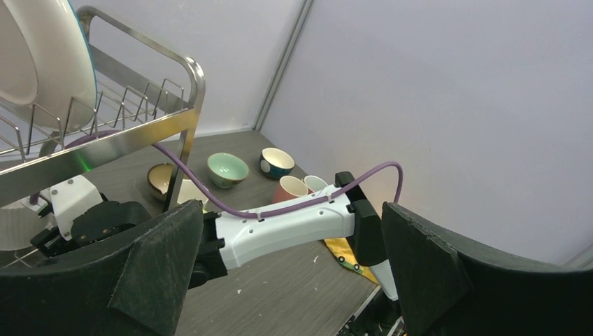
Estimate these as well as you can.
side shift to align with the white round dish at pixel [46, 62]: 191 millimetres left
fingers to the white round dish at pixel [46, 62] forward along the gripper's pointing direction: 130 millimetres
